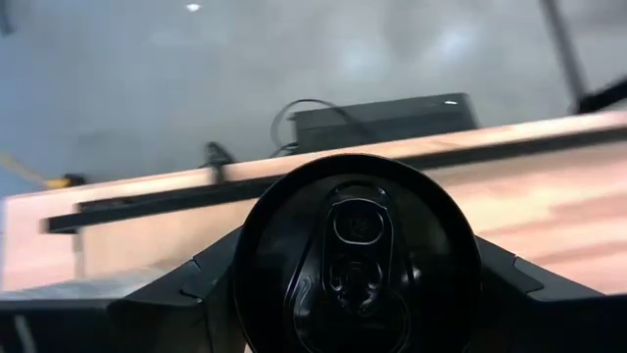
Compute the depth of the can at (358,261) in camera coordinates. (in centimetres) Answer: Approximately 7.2 cm.
